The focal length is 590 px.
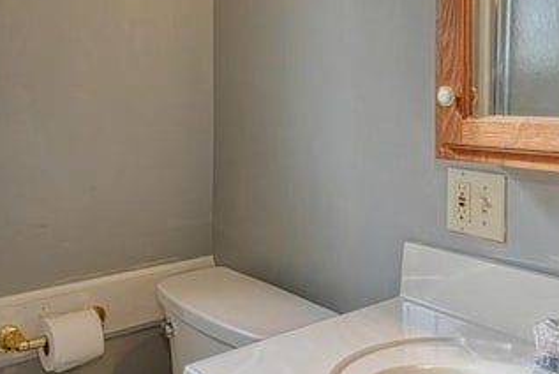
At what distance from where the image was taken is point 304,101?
1.37 m

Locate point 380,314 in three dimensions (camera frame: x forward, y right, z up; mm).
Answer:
(1060, 180, -222)

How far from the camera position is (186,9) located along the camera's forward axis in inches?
62.3

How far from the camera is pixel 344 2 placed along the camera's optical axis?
123cm

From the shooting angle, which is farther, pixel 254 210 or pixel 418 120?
pixel 254 210

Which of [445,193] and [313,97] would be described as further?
[313,97]

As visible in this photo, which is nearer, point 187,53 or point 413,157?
point 413,157

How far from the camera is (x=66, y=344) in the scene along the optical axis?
4.55 ft

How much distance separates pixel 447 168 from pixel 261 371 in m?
0.49

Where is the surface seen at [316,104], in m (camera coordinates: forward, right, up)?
(1.33, 0.09, 0.19)

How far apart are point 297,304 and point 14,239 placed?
0.66 m

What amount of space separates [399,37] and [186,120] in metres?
0.71

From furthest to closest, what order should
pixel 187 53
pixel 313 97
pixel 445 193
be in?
pixel 187 53 → pixel 313 97 → pixel 445 193

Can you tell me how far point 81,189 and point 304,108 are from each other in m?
0.58

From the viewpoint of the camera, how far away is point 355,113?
48.8 inches

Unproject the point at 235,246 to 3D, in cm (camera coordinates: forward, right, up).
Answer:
(162, -11, -15)

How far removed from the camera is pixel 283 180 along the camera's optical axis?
57.0 inches

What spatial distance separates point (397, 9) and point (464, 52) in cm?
27

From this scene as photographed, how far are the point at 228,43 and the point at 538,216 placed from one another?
966 millimetres

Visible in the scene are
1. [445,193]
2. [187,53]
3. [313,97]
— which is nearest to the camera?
[445,193]

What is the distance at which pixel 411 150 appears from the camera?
1130 mm

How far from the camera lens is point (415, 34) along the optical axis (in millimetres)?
1094

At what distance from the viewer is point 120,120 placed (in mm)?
1512
